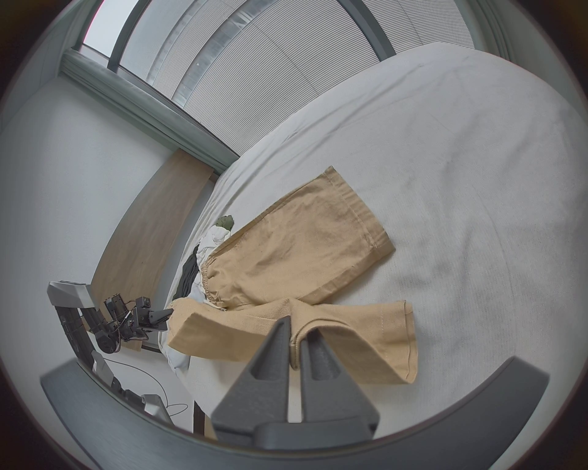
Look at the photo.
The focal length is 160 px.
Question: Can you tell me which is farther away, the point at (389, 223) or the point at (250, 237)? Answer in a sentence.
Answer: In this photo, of the point at (389, 223) and the point at (250, 237), the more distant one is the point at (250, 237).

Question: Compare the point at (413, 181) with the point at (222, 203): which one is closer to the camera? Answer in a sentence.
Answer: In the depth comparison of the point at (413, 181) and the point at (222, 203), the closer one is the point at (413, 181).

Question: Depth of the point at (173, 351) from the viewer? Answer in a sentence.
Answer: The point at (173, 351) appears at a camera distance of 15.0 inches.

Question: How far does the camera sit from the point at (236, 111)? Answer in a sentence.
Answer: Seen from the camera, the point at (236, 111) lies at a depth of 37.9 inches.

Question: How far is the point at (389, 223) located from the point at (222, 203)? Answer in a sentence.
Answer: The vector from the point at (389, 223) to the point at (222, 203) has a length of 32.0 inches.

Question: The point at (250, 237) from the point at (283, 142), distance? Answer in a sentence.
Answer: The distance separating the point at (250, 237) and the point at (283, 142) is roughly 18.4 inches.

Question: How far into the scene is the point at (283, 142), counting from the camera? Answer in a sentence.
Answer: From where the picture was taken, the point at (283, 142) is about 24.8 inches away.

